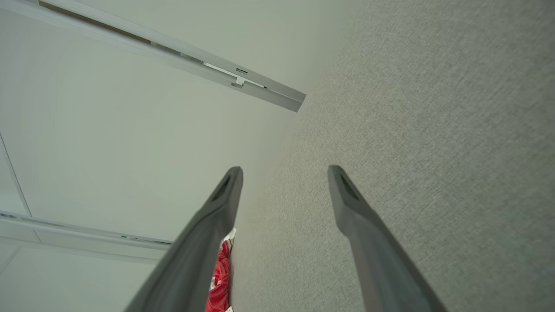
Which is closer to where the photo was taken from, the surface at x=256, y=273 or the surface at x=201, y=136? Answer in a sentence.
Looking at the surface at x=256, y=273 and the surface at x=201, y=136, the camera sits closer to the surface at x=256, y=273.
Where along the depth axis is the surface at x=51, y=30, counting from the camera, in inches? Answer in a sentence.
From where the picture was taken, the surface at x=51, y=30 is about 22.7 in away.
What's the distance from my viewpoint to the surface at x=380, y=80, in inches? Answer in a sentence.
The camera sees the surface at x=380, y=80 at a depth of 8.6 in.
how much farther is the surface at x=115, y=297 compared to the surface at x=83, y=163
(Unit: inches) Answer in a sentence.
The surface at x=115, y=297 sits deeper in the scene than the surface at x=83, y=163, by 13.4 in.
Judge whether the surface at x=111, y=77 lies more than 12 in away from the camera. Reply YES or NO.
YES
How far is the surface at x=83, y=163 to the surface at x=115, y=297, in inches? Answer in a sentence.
Measured point to point, the surface at x=83, y=163 and the surface at x=115, y=297 are 34.7 in apart.
